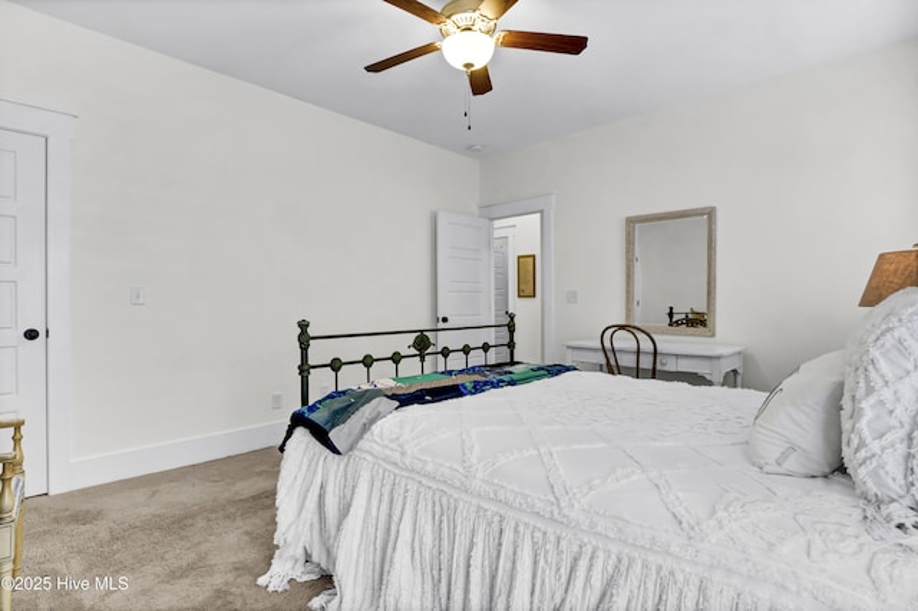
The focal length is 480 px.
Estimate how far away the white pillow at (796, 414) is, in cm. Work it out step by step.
Edge pixels: (819, 356), (818, 477)
True size ≈ 26.8 cm
Size in pixels = √((819 − 818)² + (477 − 356)²) = 121 px
Depth = focal length × true size ÷ size in pixels = 480 × 26.8 ÷ 121 = 106.3 cm
